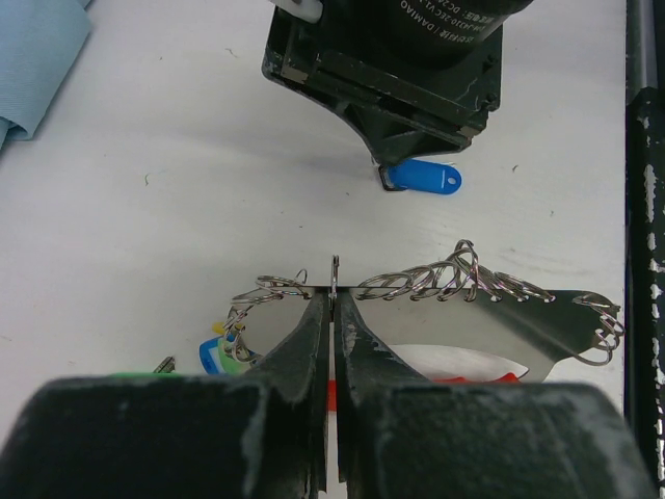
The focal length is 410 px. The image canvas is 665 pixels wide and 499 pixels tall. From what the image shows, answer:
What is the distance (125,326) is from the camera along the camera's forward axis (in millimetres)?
224

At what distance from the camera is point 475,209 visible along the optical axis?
256mm

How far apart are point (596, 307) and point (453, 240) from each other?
0.319ft

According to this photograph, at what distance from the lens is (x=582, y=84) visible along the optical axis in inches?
12.08

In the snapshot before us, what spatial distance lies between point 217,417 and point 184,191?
0.26 meters

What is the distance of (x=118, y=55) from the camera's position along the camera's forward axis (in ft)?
1.09

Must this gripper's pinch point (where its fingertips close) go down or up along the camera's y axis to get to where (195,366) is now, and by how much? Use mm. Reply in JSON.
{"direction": "down", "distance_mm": 43}

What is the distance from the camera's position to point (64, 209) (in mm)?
262

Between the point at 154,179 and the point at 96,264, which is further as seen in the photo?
the point at 154,179

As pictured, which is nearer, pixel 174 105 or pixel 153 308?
pixel 153 308

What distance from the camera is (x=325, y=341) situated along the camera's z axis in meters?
0.10

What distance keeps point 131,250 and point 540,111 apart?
0.972 ft

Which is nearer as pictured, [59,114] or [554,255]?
[554,255]

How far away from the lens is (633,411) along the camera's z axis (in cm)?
20.0

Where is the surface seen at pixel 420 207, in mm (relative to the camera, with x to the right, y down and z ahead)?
(51, -26, 257)

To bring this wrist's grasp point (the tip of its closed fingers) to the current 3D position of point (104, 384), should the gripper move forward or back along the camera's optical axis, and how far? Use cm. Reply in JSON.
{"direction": "back", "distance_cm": 11.5}

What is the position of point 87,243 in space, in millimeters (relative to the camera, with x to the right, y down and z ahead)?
(-156, -3, 249)

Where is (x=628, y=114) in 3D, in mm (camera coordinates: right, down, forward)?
(213, -98, 295)

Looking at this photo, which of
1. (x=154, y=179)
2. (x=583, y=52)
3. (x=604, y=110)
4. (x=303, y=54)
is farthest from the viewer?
(x=583, y=52)

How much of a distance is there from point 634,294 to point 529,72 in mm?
186

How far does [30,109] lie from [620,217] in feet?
1.32

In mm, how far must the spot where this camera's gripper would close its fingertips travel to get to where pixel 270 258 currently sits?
101

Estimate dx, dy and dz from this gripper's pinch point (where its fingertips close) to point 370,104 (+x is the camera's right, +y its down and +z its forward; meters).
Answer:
(0.015, -0.078, 0.016)

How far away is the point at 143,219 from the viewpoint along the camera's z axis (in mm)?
257

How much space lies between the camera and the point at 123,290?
234mm

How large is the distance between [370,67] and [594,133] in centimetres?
22.0

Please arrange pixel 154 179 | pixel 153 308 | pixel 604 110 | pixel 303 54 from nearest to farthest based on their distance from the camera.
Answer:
pixel 303 54
pixel 153 308
pixel 154 179
pixel 604 110
